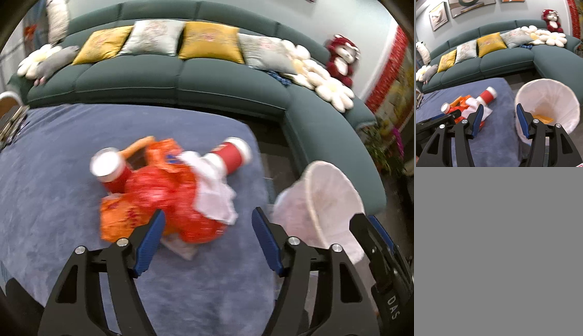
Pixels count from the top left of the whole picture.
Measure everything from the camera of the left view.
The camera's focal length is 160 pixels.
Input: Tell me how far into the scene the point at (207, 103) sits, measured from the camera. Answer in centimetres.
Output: The depth is 87.2 cm.
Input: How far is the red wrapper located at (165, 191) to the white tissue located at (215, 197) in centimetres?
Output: Estimated: 6.3 cm.
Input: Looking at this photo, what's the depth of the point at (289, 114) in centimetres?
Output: 83.3 cm.
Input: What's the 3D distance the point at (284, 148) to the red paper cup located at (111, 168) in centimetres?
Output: I'd say 117.5 cm.
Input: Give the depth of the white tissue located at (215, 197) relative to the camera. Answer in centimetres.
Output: 20.4 cm.
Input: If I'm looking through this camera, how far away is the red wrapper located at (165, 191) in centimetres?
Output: Looks like 18.7 cm.
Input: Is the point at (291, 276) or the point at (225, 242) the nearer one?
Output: The point at (291, 276) is nearer.
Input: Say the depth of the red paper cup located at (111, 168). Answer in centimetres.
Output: Its depth is about 19.9 cm.
